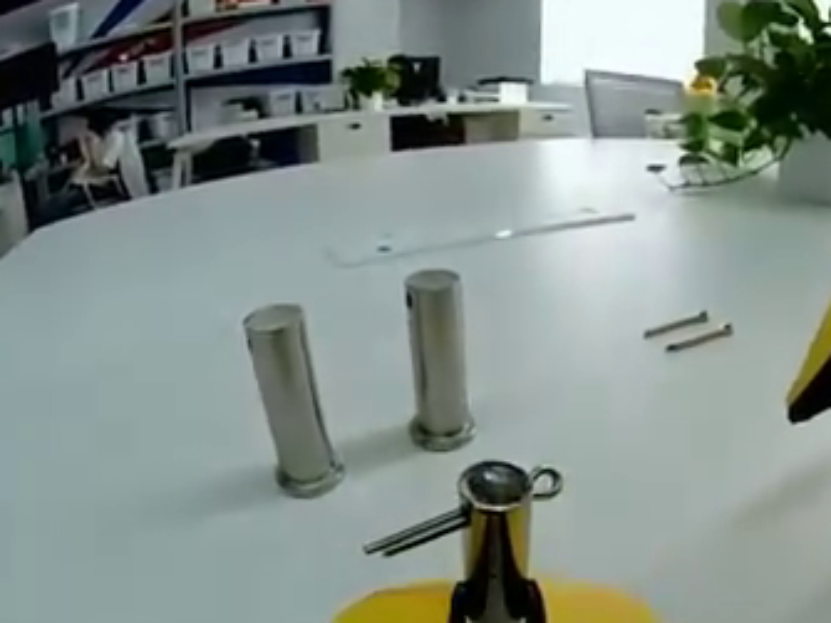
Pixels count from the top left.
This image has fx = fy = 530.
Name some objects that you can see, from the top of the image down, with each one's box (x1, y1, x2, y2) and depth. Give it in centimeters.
white storage bin: [288, 30, 322, 60]; 430.9 cm
white storage bin: [253, 32, 285, 65]; 415.7 cm
white storage bin: [186, 45, 216, 74]; 391.3 cm
green potted plant: [342, 60, 399, 109]; 301.4 cm
office chair: [585, 69, 685, 139]; 153.9 cm
white storage bin: [265, 89, 298, 117]; 440.0 cm
white cabinet: [313, 112, 392, 161]; 263.4 cm

